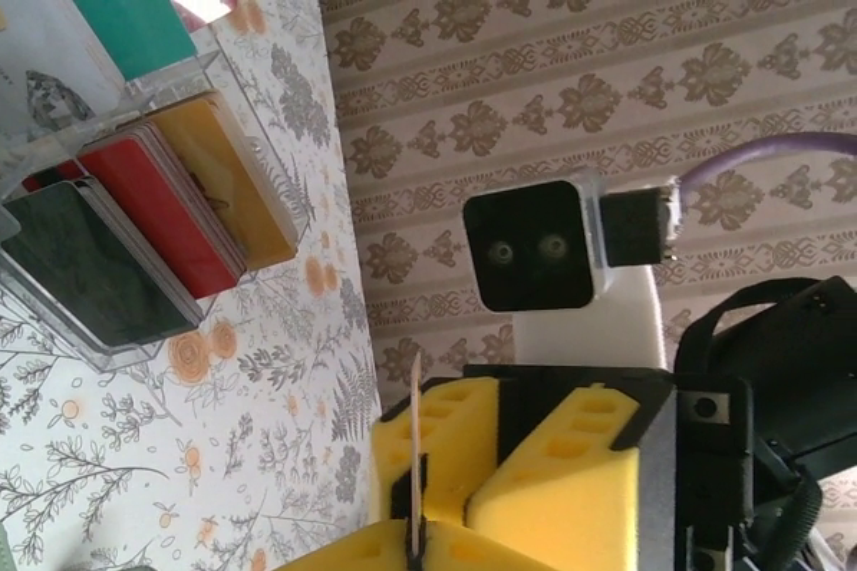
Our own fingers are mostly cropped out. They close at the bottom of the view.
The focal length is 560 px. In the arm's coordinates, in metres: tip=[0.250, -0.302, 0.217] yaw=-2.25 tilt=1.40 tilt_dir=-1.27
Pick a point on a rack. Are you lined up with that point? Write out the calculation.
Rack: pixel (127, 215)
Where the gripper would land if lowered vertically: left of the picture
Error right in the picture ≈ 0.045 m
Error up in the picture ≈ 0.153 m
Picture right, in the arm's axes = (cos(yaw), sin(yaw)) = (cos(-2.25), sin(-2.25)) = (-0.628, -0.778)
Picture up, in the arm's axes = (-sin(yaw), cos(yaw)) = (0.778, -0.628)
Move = error right × picture right + error up × picture up = 0.045 × (-0.628, -0.778) + 0.153 × (0.778, -0.628) = (0.091, -0.131) m
Goal = tip + move = (0.250, -0.302) + (0.091, -0.131) = (0.341, -0.433) m
Distance to move = √(0.091² + (-0.131)²) = 0.160 m
Lined up (within 0.02 m)? 0.160 ≥ 0.02, so no
